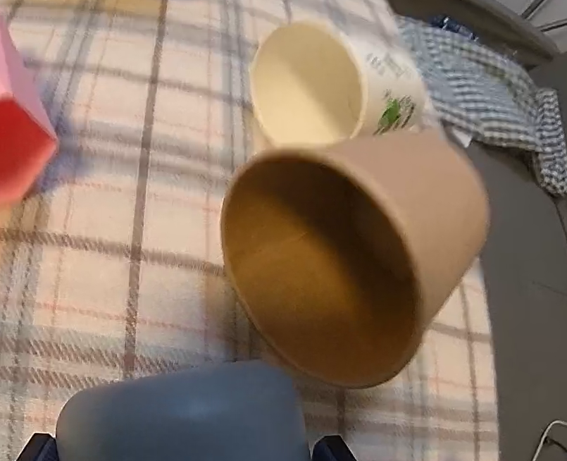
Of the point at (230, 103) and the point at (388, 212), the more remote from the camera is the point at (230, 103).
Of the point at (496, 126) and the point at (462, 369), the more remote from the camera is the point at (496, 126).
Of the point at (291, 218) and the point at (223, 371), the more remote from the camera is the point at (291, 218).
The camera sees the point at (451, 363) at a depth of 22 cm.
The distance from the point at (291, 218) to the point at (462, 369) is 13 cm.
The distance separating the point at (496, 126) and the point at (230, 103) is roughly 69 cm.
